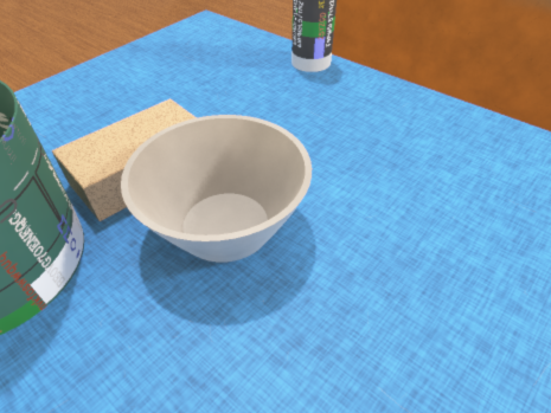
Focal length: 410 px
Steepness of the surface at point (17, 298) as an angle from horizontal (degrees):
87°
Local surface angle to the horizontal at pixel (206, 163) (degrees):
64°
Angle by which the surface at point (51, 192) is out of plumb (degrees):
1°
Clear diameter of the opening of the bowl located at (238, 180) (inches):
4.6 inches
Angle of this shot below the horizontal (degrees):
46°
